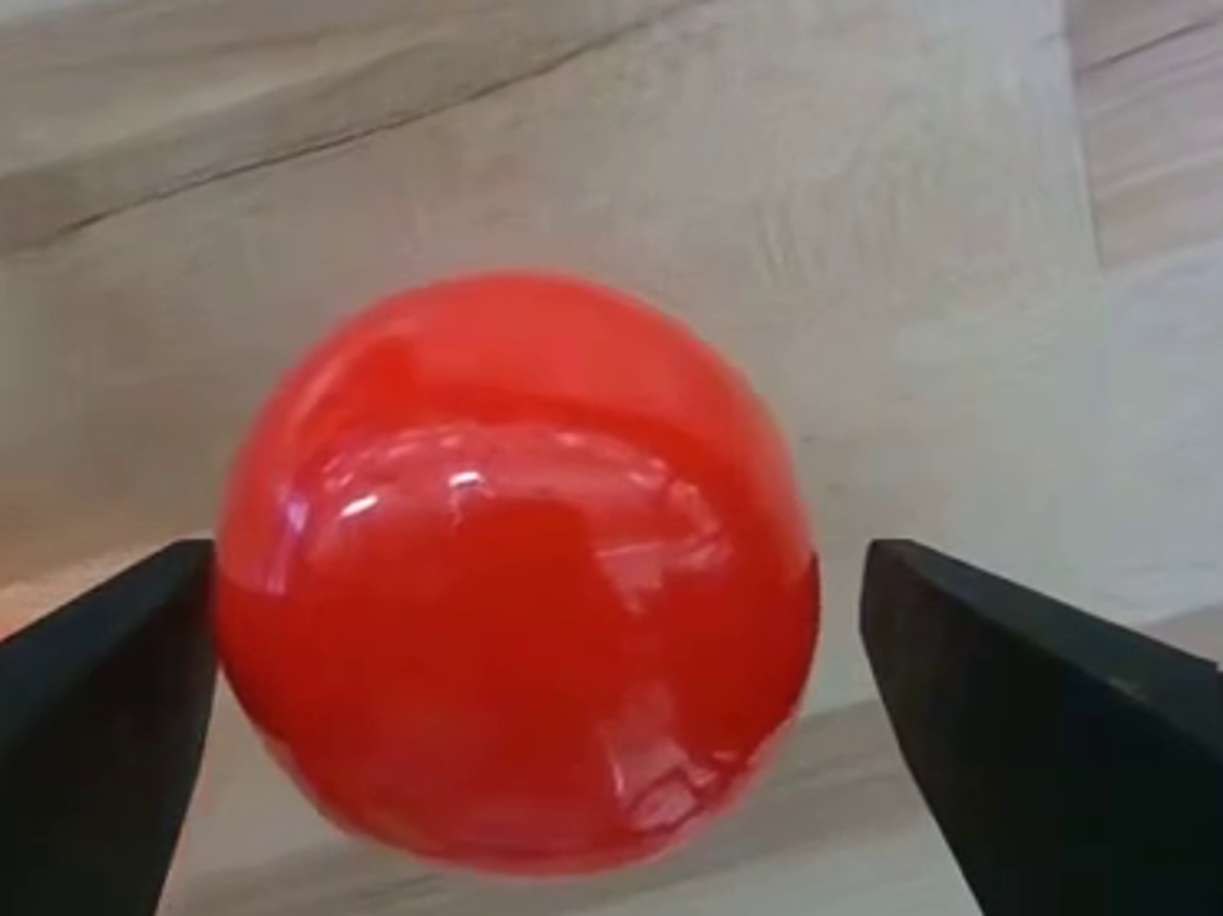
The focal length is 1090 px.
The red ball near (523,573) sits 8.9 cm from the camera.
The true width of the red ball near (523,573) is 5.4 cm.
